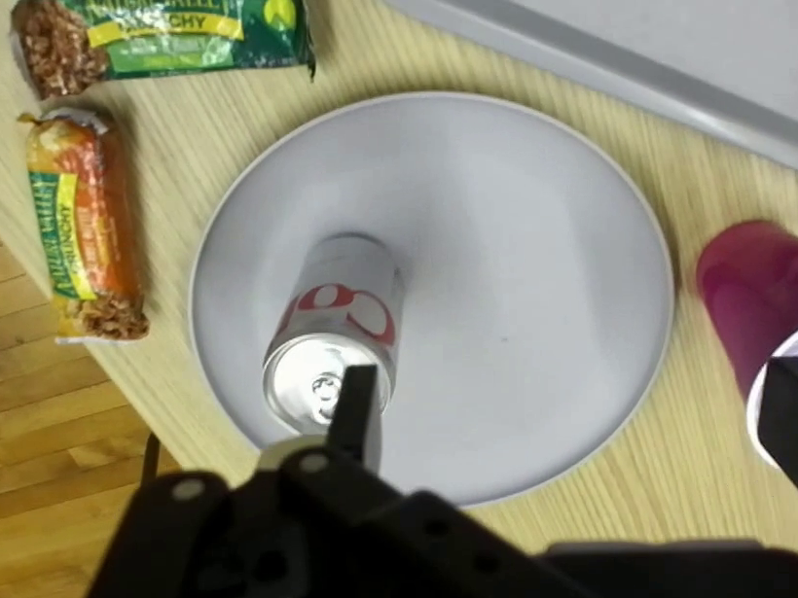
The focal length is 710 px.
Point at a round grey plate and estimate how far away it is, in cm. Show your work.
Location: (529, 335)
Edges: (208, 224), (662, 355)
Apparent span = √((662 - 208)² + (355 - 224)²) = 473 px
Real span ≈ 26.0 cm
Depth = focal length · real span / apparent span = 710 · 26.0 / 473 = 39.0 cm
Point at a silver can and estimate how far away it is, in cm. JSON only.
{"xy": [344, 302], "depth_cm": 31.8}
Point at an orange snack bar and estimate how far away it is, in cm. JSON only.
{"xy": [75, 225], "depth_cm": 33.9}
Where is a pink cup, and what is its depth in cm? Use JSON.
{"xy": [766, 289], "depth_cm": 31.8}
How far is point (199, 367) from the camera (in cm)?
40.3
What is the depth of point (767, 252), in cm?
34.4
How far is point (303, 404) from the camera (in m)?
0.300
